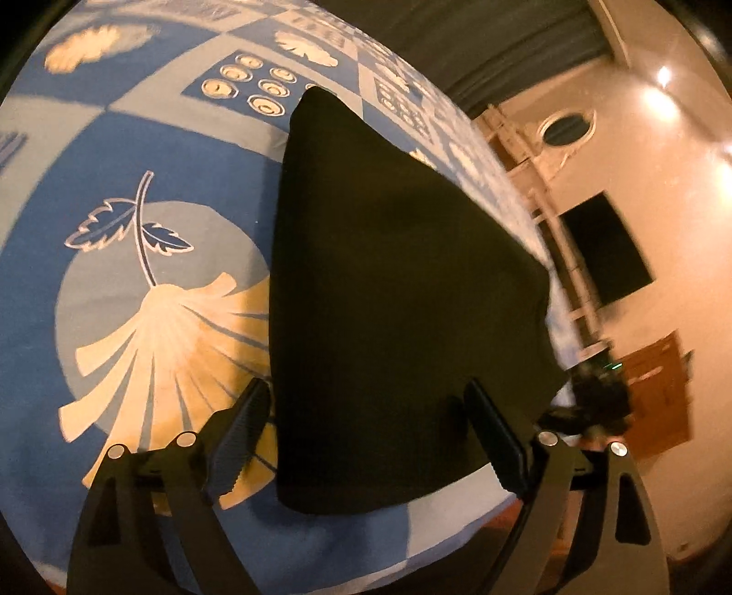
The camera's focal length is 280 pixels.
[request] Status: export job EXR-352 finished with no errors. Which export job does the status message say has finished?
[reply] EXR-352
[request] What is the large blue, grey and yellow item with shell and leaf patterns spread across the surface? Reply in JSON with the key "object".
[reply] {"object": "patterned cloth"}
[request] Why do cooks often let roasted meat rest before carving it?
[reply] Resting helps the meat keep more of its juices when it is cut.
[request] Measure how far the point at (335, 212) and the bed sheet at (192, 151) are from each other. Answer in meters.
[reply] 0.097 m
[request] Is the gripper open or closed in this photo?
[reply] The gripper is open.
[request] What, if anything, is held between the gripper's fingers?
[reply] Nothing appears to be held
